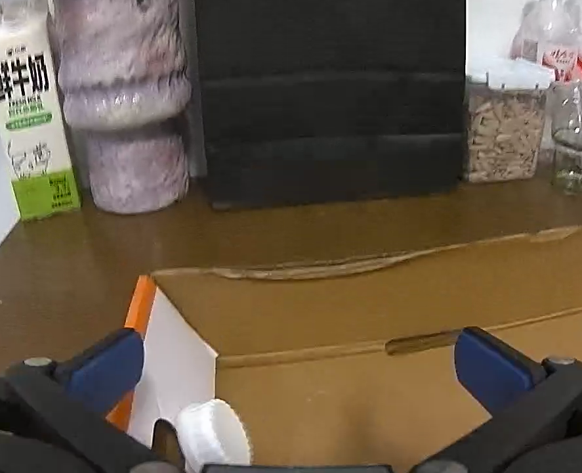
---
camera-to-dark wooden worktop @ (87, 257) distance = 41.9 centimetres.
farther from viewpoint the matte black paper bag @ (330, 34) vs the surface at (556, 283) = The matte black paper bag @ (330, 34).
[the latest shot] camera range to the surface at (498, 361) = 11.1 centimetres.
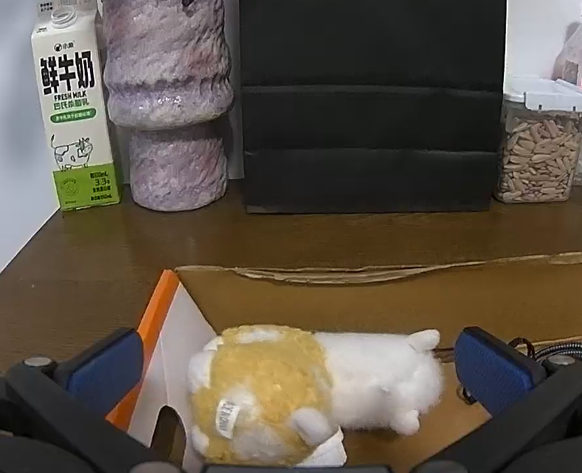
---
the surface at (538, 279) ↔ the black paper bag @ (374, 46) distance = 26.6 centimetres.
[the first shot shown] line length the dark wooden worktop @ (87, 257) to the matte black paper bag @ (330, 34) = 30.1 centimetres.
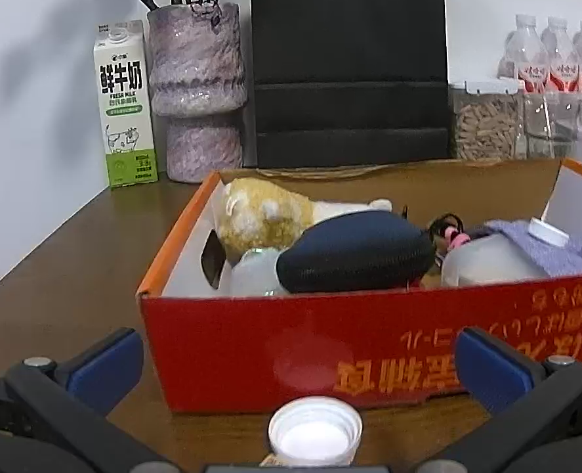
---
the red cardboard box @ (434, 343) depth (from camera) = 21.8 centimetres.
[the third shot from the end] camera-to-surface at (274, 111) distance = 45.1 centimetres.
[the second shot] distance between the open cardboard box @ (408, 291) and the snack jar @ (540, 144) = 29.8 centimetres.
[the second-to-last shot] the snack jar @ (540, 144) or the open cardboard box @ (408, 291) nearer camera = The open cardboard box.
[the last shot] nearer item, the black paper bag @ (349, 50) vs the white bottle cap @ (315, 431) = The white bottle cap.
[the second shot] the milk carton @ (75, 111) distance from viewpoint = 47.8 centimetres.
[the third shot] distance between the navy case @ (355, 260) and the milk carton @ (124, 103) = 54.2 centimetres.
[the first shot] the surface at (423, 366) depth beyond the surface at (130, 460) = 21.7 centimetres.
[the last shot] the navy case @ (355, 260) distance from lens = 21.1 centimetres.
